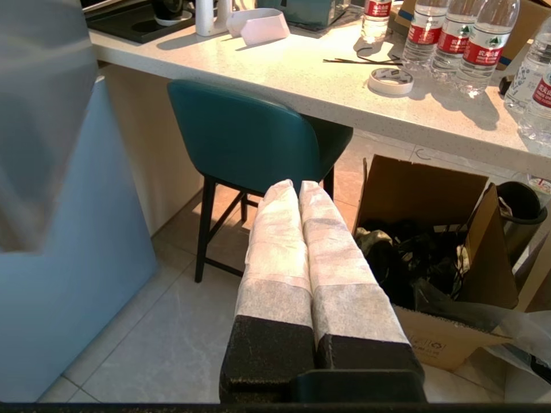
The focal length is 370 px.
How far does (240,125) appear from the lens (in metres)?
0.775

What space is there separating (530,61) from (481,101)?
96mm

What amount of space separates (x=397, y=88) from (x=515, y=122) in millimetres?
209

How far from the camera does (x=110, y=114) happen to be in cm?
92.1

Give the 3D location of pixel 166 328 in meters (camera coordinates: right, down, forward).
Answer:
(-0.354, 0.396, 1.200)

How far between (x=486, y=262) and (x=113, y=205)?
1.092 metres

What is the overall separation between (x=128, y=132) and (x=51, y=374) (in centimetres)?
72.3

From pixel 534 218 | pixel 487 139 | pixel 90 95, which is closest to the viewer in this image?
pixel 487 139

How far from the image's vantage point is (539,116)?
59.5 cm

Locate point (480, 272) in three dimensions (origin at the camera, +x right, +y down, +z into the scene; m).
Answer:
(0.615, 0.200, 1.131)

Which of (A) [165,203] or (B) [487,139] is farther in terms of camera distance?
(A) [165,203]

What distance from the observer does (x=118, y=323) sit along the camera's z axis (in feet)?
3.932

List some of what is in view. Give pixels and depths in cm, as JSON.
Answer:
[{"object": "teal stool", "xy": [247, 137], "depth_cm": 79.5}]

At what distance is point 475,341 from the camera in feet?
3.200

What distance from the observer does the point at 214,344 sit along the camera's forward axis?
1172 mm

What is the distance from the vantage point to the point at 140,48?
0.850 metres

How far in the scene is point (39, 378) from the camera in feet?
3.263

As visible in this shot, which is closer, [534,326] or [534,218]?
[534,326]
